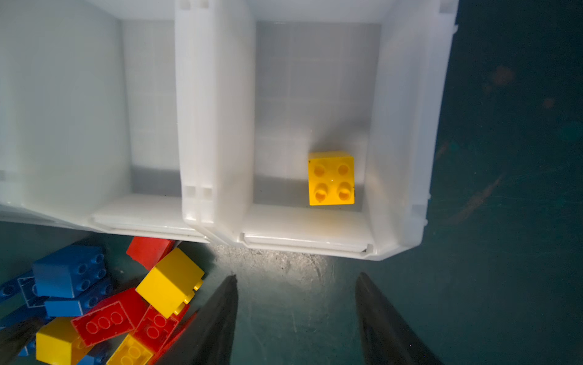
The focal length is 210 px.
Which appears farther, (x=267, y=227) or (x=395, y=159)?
(x=267, y=227)

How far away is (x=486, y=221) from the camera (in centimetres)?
18.4

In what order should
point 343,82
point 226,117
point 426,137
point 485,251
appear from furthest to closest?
1. point 485,251
2. point 343,82
3. point 226,117
4. point 426,137

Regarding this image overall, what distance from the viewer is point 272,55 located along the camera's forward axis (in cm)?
16.7

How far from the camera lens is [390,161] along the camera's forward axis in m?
0.124

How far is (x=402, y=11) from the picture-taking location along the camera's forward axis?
113mm

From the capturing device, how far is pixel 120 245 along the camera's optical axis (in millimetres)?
223

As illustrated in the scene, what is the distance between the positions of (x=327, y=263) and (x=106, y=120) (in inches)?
9.00

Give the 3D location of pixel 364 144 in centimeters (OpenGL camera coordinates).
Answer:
(6.3, 3.1, -17.6)

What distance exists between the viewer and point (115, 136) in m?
0.181

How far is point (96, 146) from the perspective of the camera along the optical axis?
0.545 feet

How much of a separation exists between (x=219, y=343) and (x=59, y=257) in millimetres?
240

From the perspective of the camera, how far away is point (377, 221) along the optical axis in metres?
0.144

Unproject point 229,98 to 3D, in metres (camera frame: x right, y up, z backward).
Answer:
(-0.038, 0.048, -0.124)

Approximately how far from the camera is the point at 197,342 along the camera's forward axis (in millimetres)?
63

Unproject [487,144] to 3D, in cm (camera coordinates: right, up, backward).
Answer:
(16.3, 3.0, -17.0)

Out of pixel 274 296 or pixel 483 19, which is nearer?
pixel 483 19

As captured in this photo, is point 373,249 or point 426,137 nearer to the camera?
point 426,137

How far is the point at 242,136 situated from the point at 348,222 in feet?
0.346

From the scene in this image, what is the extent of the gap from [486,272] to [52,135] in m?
0.360

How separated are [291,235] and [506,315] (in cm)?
22.2

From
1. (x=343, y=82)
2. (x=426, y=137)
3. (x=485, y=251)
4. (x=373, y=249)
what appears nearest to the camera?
(x=426, y=137)

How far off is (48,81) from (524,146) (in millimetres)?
354
